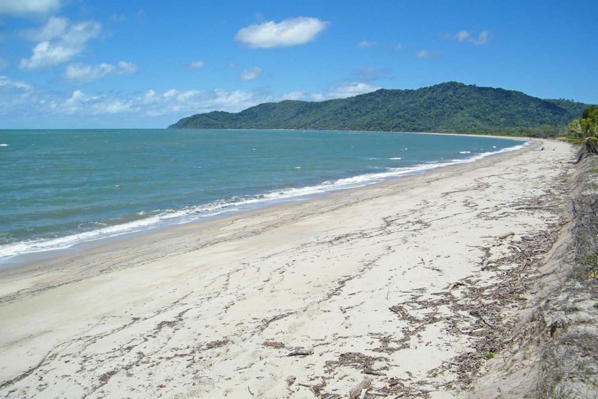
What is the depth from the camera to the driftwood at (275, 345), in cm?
540.2
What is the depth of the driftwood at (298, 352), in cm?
509.4
